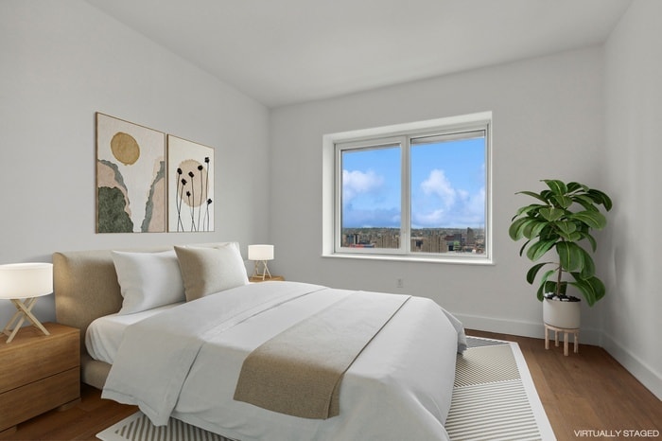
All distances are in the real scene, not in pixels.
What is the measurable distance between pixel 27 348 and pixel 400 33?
11.2 ft

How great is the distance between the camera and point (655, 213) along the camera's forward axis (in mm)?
2336

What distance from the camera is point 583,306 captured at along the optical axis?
10.7ft

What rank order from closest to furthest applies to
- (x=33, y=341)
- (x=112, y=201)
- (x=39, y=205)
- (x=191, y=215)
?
(x=33, y=341), (x=39, y=205), (x=112, y=201), (x=191, y=215)

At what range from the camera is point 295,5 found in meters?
2.62

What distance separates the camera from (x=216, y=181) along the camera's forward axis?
3.84 metres

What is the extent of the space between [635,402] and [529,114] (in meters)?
2.56

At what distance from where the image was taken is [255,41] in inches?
122

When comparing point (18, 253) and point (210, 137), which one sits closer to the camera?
point (18, 253)

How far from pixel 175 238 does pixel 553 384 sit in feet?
11.0

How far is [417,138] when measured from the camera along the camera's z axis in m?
4.36

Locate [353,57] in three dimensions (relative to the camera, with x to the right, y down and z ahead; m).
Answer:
(0.22, -1.62, 3.41)

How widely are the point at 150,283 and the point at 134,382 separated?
821mm

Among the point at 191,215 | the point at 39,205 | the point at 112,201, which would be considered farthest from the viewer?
the point at 191,215

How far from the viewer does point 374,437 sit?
1.32 m

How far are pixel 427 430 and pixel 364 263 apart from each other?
2.98 metres

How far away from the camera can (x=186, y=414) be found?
1.71 m

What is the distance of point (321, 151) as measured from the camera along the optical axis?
454cm

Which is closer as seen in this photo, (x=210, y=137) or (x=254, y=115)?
(x=210, y=137)

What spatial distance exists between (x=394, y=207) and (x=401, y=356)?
303 cm

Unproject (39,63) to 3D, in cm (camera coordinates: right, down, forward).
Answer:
(-196, -105, 231)

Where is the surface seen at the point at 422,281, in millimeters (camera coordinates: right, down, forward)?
(1043, 697, 3934)
